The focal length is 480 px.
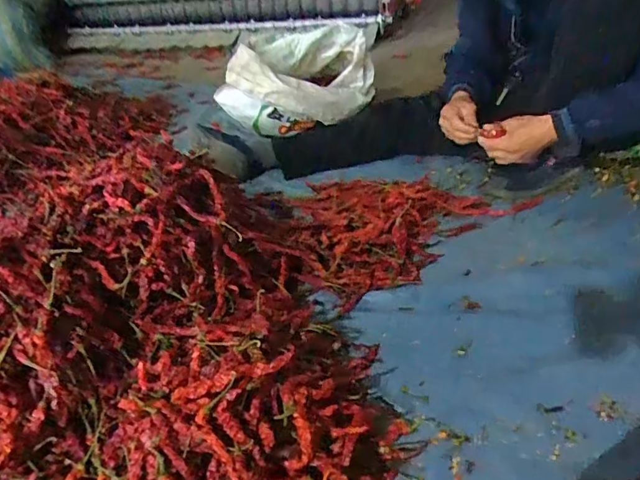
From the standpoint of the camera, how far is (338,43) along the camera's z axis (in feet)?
4.581

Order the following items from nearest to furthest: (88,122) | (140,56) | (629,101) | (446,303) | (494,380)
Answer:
1. (494,380)
2. (446,303)
3. (629,101)
4. (88,122)
5. (140,56)

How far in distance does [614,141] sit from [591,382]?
23.26 inches

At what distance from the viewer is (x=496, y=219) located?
939 mm

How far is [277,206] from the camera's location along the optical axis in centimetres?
108.5

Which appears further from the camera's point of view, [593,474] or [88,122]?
[88,122]

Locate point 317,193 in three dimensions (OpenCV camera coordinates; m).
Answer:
(-0.006, -0.110, 1.123)

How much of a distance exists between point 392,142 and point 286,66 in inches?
15.93

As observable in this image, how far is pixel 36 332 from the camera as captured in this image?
0.537m

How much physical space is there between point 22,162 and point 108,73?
143.7 cm

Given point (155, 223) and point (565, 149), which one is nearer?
point (155, 223)

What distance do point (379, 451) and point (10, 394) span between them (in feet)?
1.404

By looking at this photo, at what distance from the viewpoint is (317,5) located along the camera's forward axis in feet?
8.085

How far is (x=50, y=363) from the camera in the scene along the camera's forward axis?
1.738 ft

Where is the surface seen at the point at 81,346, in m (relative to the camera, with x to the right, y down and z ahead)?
(-0.280, 0.125, 0.562)

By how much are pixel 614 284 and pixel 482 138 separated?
383mm

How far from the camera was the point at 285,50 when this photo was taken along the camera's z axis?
1.363 m

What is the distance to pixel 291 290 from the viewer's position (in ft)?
2.619

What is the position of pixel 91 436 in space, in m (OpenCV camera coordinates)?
(-0.249, 0.214, 0.521)

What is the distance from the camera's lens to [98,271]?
0.625m

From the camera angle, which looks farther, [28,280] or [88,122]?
[88,122]

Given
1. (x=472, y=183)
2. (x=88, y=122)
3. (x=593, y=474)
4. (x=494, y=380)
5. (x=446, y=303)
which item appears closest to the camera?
(x=593, y=474)

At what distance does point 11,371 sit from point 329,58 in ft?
3.995
